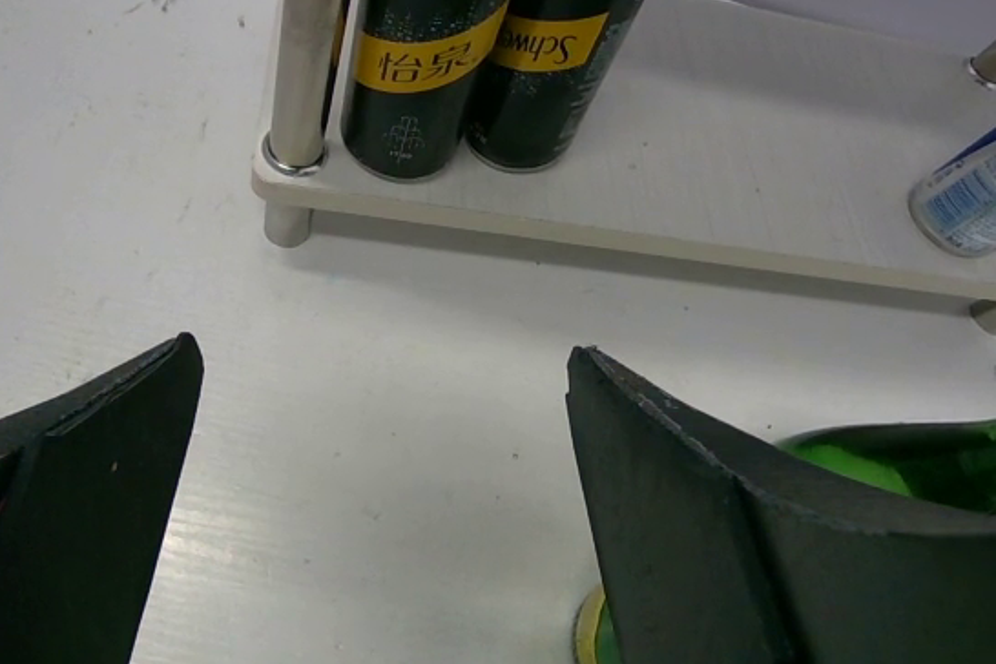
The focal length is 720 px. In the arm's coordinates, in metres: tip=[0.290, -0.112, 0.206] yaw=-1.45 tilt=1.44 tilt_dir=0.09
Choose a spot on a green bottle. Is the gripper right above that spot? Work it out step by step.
Green bottle: at (933, 462)
Going straight down, the gripper lands at: (286, 540)
Error right in the picture ≈ 0.199 m
Error up in the picture ≈ 0.010 m
Picture right, in the arm's axes = (cos(yaw), sin(yaw)) = (cos(-1.45), sin(-1.45)) = (0.121, -0.993)
Picture up, in the arm's axes = (-sin(yaw), cos(yaw)) = (0.993, 0.121)
Move = error right * picture right + error up * picture up = 0.199 * (0.121, -0.993) + 0.010 * (0.993, 0.121) = (0.034, -0.196) m
Target = tip + move = (0.290, -0.112) + (0.034, -0.196) = (0.324, -0.308) m
Length of the move = sqrt(0.034^2 + (-0.196)^2) = 0.199 m
Lined up (within 0.02 m)? 0.199 >= 0.02, so no
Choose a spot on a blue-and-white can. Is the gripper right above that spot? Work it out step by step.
Blue-and-white can: at (953, 201)
Going straight down, the gripper lands at: (286, 540)
Error right in the picture ≈ 0.324 m
Error up in the picture ≈ 0.173 m
Picture right, in the arm's axes = (cos(yaw), sin(yaw)) = (cos(-1.45), sin(-1.45)) = (0.121, -0.993)
Picture up, in the arm's axes = (-sin(yaw), cos(yaw)) = (0.993, 0.121)
Move = error right * picture right + error up * picture up = 0.324 * (0.121, -0.993) + 0.173 * (0.993, 0.121) = (0.211, -0.301) m
Target = tip + move = (0.290, -0.112) + (0.211, -0.301) = (0.501, -0.413) m
Length of the move = sqrt(0.211^2 + (-0.301)^2) = 0.368 m
Lined up (within 0.02 m)? 0.368 >= 0.02, so no
